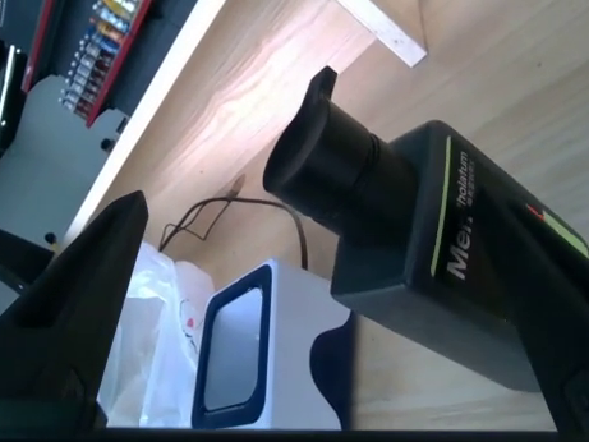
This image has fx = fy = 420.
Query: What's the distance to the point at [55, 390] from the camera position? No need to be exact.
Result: 7 cm
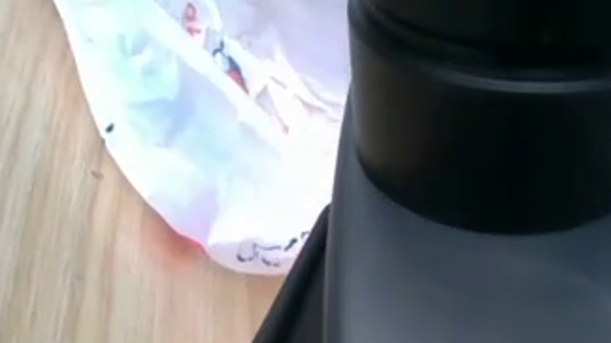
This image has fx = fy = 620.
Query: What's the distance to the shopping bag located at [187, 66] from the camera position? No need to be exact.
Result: 25 cm
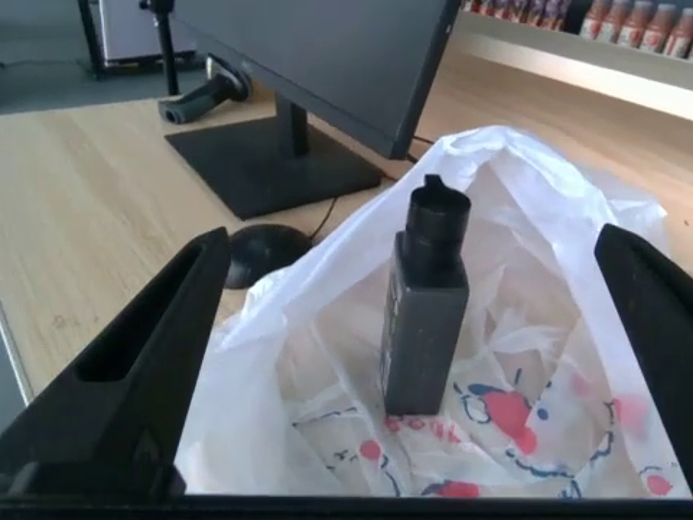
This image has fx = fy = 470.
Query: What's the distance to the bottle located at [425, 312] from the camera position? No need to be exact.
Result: 24 cm
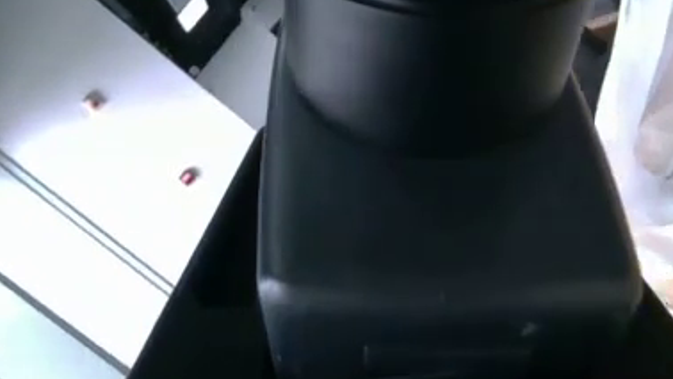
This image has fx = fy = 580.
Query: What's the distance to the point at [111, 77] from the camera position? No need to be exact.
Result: 293 cm
